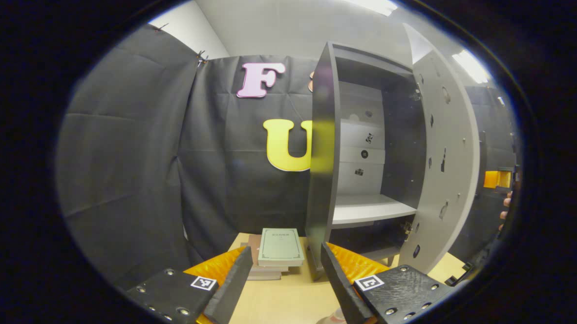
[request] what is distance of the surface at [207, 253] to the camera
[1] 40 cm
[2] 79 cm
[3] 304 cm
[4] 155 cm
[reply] 2
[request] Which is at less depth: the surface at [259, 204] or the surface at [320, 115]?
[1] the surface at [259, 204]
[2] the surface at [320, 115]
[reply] 2
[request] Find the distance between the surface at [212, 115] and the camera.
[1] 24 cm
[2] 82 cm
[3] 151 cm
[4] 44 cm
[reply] 2
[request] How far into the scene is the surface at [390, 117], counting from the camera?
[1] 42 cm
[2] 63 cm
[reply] 2
